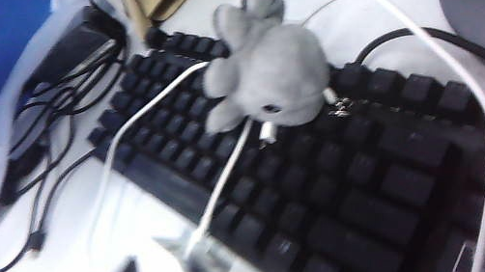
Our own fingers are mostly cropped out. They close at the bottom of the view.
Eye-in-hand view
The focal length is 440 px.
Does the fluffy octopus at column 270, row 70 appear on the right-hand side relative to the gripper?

Yes.

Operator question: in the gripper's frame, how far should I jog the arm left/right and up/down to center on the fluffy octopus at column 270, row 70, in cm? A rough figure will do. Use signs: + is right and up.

(4, -3)

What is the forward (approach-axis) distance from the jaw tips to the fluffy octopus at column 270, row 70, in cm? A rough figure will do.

13

